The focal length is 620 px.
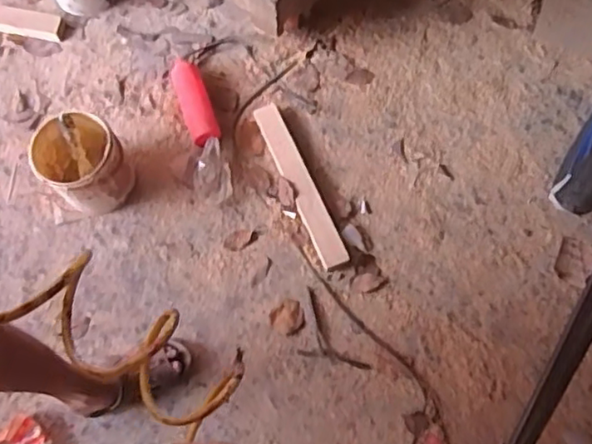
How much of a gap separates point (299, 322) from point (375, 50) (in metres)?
0.763

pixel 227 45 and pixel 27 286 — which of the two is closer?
pixel 27 286

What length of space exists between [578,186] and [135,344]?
98.0 cm

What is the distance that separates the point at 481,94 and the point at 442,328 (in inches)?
24.97

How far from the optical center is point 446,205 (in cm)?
150.2

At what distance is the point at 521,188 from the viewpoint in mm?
1502

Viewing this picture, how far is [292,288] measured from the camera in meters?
1.425

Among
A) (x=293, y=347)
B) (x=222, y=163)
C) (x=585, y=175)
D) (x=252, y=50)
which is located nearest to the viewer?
(x=585, y=175)

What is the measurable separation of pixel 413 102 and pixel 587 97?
0.446 meters

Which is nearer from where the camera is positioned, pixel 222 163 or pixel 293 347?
pixel 293 347

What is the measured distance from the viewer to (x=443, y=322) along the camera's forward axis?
1.392 metres

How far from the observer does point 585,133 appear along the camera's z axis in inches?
53.48

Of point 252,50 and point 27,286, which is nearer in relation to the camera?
point 27,286

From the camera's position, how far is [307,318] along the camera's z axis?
1395 mm

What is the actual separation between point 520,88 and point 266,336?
3.001 feet

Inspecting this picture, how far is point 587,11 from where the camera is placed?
1697 mm

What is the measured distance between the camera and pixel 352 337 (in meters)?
1.373

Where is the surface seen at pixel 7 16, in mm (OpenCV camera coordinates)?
(-813, -579, 1730)

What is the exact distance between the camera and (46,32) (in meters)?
1.707

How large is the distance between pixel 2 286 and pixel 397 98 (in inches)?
42.58

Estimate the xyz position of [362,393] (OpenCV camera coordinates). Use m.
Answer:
(0.142, 0.369, 1.329)

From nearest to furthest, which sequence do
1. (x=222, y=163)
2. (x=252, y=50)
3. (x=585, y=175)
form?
(x=585, y=175) < (x=222, y=163) < (x=252, y=50)

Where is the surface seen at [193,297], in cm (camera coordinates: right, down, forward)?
(-23.8, 17.5, 143.3)
